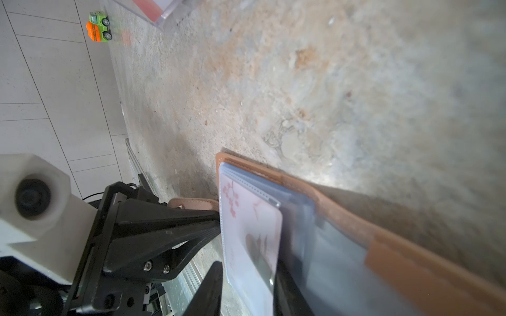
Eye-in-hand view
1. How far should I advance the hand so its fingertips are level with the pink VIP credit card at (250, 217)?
Roughly 0.018 m.
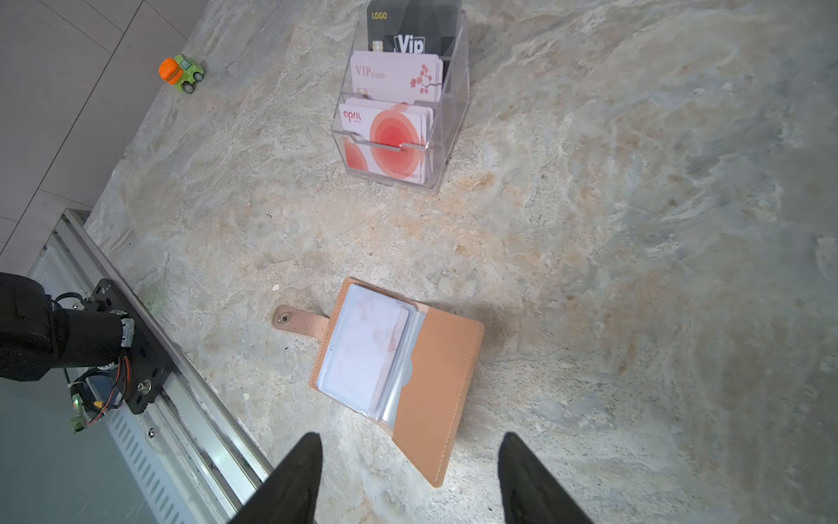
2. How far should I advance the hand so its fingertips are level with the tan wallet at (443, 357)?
Roughly 0.109 m.
